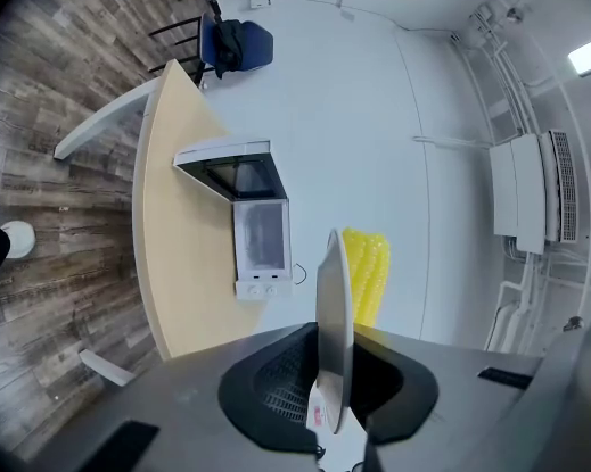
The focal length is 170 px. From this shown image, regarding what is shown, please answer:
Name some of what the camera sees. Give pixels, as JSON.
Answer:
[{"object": "plate", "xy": [333, 325]}, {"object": "corn", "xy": [364, 273]}]

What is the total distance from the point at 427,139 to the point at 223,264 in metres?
1.681

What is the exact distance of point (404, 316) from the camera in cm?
119.8

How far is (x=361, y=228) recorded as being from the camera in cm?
117.0

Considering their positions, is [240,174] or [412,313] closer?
[240,174]

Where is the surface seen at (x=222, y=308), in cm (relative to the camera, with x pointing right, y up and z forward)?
(-26.2, -25.5, 56.8)

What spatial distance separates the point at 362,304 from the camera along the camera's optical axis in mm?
113

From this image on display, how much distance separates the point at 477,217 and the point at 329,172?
4.879 ft

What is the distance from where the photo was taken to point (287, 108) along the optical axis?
113.9 centimetres

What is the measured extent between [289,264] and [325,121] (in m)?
1.100

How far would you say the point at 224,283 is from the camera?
0.605 m

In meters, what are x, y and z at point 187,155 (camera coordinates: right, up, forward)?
(-0.245, 0.179, 0.340)

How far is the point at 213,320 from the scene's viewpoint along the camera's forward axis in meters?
0.500

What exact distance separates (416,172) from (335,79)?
3.334ft

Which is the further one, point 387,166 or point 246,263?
point 387,166

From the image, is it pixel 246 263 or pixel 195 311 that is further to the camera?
pixel 246 263

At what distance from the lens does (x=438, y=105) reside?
1.038 m

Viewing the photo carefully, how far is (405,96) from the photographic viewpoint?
106.2cm
